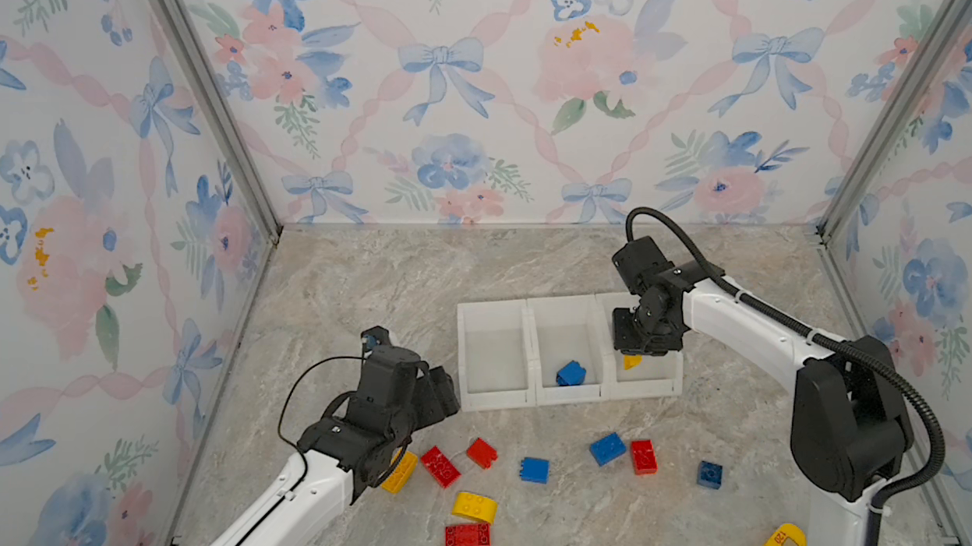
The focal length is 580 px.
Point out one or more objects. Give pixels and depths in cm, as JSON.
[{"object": "long red lego brick", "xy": [442, 468], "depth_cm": 88.9}, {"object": "dark blue lego brick", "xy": [710, 475], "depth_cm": 88.2}, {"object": "red lego brick", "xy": [642, 451], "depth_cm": 91.1}, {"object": "yellow lego brick", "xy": [484, 508], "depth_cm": 85.3}, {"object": "blue lego brick", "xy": [531, 470], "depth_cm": 90.7}, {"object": "red lego brick", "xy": [456, 536], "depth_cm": 82.9}]
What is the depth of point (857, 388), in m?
0.58
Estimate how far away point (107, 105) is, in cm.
77.3
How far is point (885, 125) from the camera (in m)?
1.05
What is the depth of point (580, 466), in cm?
90.8
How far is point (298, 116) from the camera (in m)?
1.06
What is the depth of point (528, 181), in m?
1.18
